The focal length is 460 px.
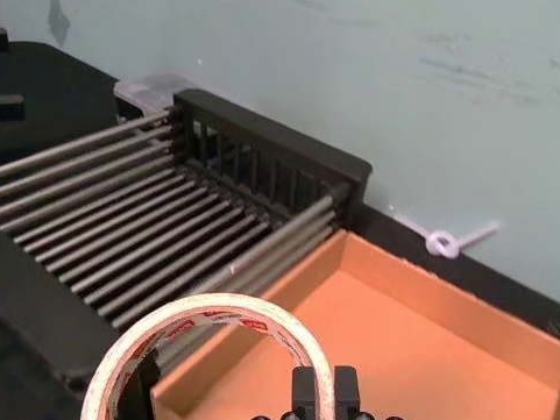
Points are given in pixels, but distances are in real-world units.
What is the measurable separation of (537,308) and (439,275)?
0.275 feet

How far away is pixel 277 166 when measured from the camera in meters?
0.40

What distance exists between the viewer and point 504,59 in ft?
1.10

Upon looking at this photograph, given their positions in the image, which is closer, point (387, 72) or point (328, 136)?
point (387, 72)

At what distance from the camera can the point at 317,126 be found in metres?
0.48

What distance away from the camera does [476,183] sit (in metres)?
0.39

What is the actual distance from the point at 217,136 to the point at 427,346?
26.2cm

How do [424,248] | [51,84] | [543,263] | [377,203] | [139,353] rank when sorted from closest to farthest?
1. [139,353]
2. [543,263]
3. [424,248]
4. [377,203]
5. [51,84]

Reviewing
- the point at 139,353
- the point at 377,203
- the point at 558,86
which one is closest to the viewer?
the point at 139,353

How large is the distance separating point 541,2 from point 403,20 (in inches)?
4.14

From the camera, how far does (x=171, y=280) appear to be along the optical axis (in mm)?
363

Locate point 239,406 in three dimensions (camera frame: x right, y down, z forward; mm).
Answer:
(-25, 122, 278)

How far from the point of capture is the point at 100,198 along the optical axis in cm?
43.1

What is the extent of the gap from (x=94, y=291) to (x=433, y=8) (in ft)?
1.10

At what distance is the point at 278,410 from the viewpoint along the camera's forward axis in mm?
278

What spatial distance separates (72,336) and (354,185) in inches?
8.66

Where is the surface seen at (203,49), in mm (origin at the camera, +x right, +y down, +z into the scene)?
(-90, -190, 562)

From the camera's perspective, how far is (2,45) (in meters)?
0.40

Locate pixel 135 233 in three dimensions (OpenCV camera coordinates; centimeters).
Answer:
(-12.5, 2.1, 40.7)

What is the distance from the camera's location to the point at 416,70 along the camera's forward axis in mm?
385

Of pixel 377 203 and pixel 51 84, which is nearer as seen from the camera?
pixel 377 203

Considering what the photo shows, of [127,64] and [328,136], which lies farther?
[127,64]

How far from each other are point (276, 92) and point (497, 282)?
0.30 metres
